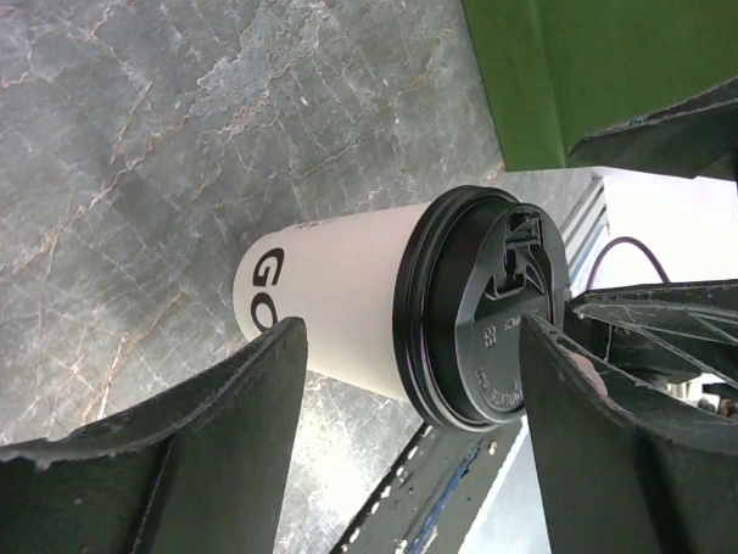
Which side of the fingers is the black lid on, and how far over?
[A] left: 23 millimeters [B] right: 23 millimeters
[B] right: 23 millimeters
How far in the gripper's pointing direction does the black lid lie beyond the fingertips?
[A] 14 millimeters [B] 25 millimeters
[B] 25 millimeters
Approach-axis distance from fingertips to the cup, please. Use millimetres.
19 millimeters
